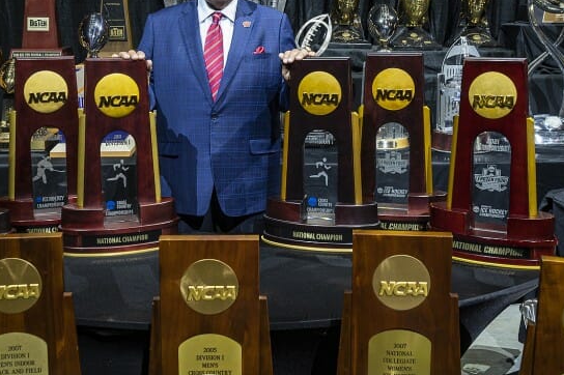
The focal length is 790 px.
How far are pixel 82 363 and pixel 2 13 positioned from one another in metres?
3.00

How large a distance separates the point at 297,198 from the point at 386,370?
0.56 meters

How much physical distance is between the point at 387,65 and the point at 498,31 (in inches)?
109

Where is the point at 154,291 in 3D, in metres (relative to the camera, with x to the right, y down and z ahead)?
(-0.22, 0.18, 1.40)

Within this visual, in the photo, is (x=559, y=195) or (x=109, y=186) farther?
(x=559, y=195)

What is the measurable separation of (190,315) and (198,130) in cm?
87

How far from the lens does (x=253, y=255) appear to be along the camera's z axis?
113 centimetres

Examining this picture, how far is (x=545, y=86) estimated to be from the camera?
136 inches

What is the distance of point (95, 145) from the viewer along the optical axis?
1555 mm

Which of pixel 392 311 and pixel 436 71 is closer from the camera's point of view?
pixel 392 311

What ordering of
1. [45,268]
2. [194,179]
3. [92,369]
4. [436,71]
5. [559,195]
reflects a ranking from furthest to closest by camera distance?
[436,71] → [559,195] → [194,179] → [92,369] → [45,268]

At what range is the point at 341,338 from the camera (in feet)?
3.87

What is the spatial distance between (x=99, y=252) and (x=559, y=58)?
214cm

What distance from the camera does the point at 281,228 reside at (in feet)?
5.40

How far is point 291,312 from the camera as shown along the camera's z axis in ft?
4.35

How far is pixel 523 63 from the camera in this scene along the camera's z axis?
1.56m

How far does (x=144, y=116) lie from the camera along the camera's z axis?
1583mm

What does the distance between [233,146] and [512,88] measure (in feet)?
2.29

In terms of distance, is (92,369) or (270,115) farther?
(270,115)

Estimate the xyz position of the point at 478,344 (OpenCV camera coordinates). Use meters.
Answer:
(0.74, 0.59, 3.04)

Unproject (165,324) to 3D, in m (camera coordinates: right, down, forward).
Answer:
(-0.17, 0.19, 1.14)

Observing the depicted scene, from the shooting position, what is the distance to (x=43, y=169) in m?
1.88

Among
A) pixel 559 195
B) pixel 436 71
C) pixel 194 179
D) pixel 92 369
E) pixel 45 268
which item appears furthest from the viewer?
pixel 436 71
